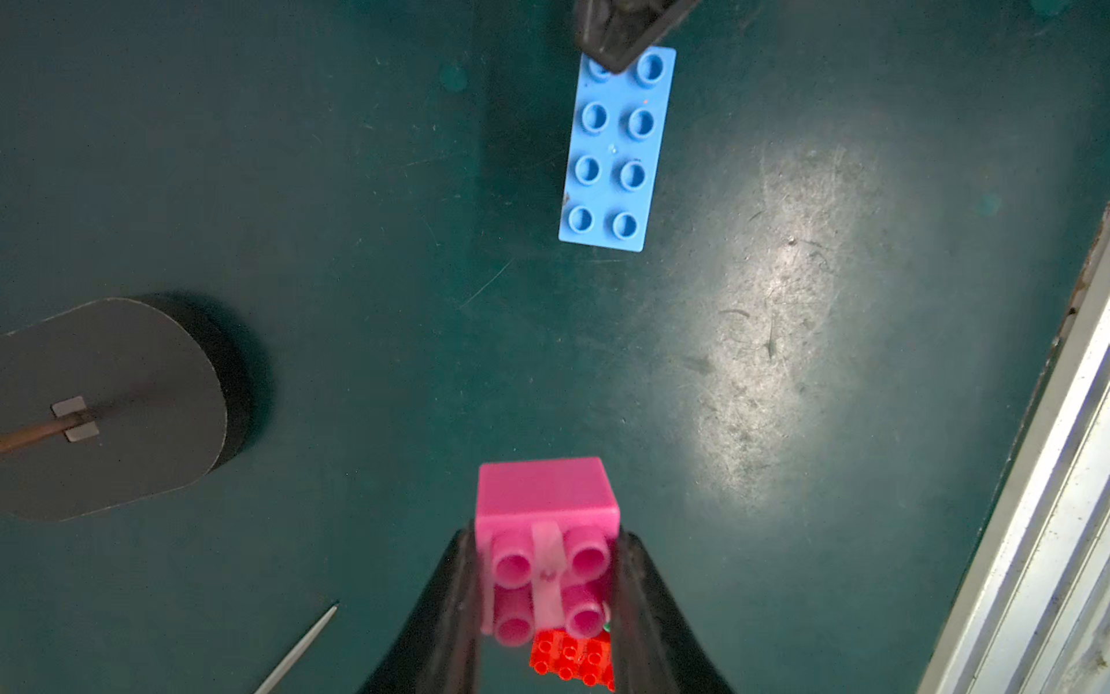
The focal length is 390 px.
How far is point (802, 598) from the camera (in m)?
0.254
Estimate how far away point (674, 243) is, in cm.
21.3
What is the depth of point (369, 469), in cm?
25.8
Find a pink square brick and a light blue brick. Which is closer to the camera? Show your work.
Pink square brick: pixel (549, 512), depth: about 7.8 cm
Light blue brick: pixel (614, 143), depth: about 14.8 cm
Compare the depths: 7.8 < 14.8
Answer: pink square brick
